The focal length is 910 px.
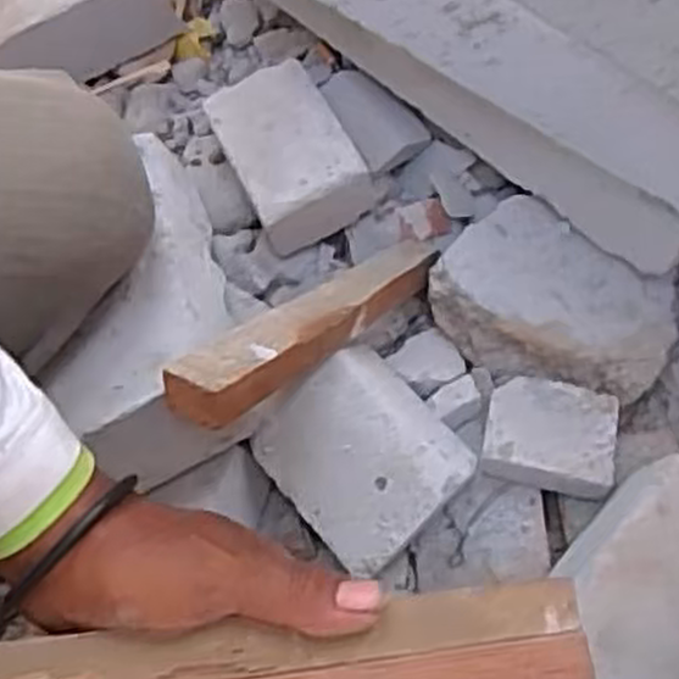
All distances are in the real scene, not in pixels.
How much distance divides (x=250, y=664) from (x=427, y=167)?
397 mm

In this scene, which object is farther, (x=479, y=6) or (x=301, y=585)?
(x=479, y=6)

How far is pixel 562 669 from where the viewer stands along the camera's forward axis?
366 mm

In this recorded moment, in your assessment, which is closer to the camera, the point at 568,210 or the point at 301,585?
the point at 301,585

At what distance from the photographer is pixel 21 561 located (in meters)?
0.36

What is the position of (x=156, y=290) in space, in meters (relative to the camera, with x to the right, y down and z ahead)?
(-0.099, -0.029, 0.512)

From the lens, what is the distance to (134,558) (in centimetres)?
35.6

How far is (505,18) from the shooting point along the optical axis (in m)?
0.49

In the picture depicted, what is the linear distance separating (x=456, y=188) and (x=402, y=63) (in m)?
0.11

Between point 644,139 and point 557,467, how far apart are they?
198 millimetres

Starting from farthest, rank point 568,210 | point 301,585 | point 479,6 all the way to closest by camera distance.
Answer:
1. point 568,210
2. point 479,6
3. point 301,585

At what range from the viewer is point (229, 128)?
61.8 cm

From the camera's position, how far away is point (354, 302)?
0.53 meters

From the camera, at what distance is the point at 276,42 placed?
70.8 centimetres

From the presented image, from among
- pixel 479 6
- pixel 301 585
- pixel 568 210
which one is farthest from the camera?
pixel 568 210

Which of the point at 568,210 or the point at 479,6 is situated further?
the point at 568,210

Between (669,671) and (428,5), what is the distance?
372 millimetres

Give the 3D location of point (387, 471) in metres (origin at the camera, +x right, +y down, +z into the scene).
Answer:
(0.027, 0.067, 0.516)

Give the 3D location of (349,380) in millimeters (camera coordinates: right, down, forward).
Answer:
(7, 20, 530)

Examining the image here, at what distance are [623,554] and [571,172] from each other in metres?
0.22

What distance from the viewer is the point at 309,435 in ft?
1.74

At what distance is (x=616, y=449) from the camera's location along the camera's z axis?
0.58 metres

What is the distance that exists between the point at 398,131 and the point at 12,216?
1.003 feet
